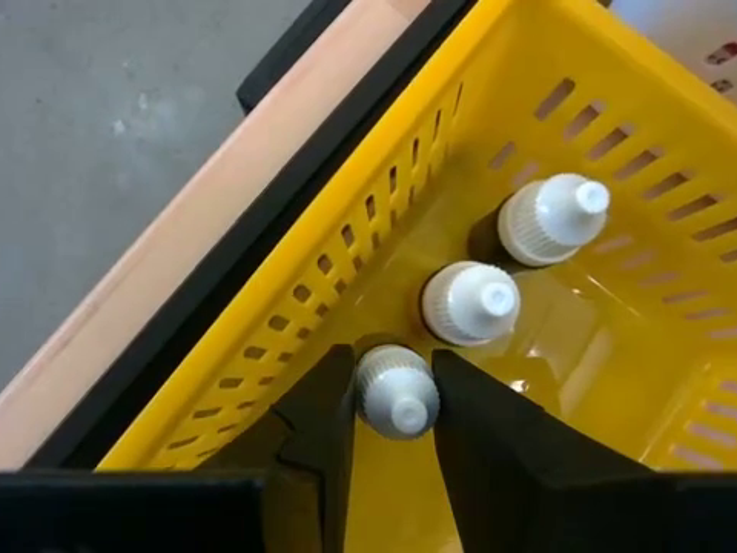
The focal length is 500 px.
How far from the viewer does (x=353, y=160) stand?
81mm

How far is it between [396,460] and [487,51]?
9.7cm

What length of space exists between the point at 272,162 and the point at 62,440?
8.6 centimetres

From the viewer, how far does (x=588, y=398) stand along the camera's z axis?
0.436 feet

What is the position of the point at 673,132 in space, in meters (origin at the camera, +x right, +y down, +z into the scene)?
(0.055, -0.026, 0.092)

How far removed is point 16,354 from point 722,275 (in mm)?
1125

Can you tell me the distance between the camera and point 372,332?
0.131m

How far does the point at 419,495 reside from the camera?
0.421 ft

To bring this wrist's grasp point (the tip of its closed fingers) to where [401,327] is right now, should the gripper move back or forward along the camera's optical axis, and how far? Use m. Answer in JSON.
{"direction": "forward", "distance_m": 0.022}

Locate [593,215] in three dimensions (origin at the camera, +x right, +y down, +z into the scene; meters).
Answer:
(0.041, -0.011, 0.091)

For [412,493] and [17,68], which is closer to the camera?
[412,493]

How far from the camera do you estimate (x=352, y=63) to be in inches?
5.53

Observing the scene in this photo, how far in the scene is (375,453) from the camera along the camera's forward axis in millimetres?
129

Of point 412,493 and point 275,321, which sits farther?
point 412,493

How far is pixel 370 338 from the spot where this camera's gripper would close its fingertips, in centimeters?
2.0

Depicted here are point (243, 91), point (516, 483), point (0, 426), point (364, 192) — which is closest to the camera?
point (516, 483)

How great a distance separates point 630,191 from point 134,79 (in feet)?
3.598

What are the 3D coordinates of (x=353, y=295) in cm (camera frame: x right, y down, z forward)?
(-0.4, 0.5, 13.0)

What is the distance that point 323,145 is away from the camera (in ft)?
0.401

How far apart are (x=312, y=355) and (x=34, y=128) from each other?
1115mm

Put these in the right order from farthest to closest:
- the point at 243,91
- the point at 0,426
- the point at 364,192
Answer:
1. the point at 243,91
2. the point at 0,426
3. the point at 364,192

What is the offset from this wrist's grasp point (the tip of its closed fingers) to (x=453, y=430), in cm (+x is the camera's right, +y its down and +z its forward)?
(0.9, 0.6, -2.4)

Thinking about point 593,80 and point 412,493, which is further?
point 412,493

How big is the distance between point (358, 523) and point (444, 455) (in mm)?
49

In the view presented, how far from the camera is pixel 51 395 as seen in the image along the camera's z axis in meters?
0.126

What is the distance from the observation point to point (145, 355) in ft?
0.374

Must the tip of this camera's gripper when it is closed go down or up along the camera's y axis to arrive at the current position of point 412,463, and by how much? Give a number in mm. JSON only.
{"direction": "down", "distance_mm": 28}
